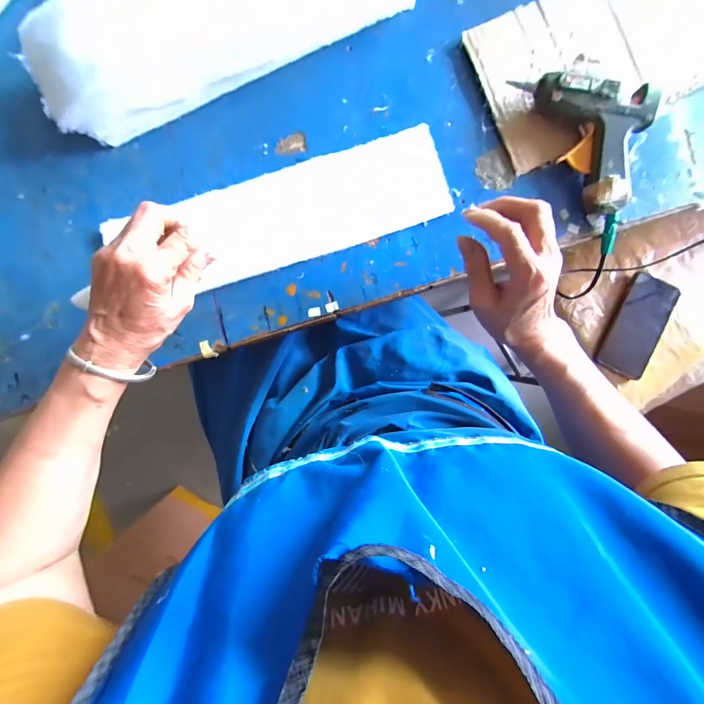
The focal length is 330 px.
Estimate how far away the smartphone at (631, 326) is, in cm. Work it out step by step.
Edge pixels: (659, 279), (613, 373)
Physical span across the line of sight: about 17.6 cm
Span in pixels = sqrt((659 - 613)^2 + (373 - 279)^2) = 105 px
Distance = focal length * physical span / span in pixels = 330 * 17.6 / 105 = 55.3 cm
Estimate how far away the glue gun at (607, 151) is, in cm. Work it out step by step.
Edge pixels: (507, 84), (648, 84)
Physical span across the line of sight: about 13.6 cm
Span in pixels = 648 - 507 = 141 px
Distance = focal length * physical span / span in pixels = 330 * 13.6 / 141 = 31.8 cm
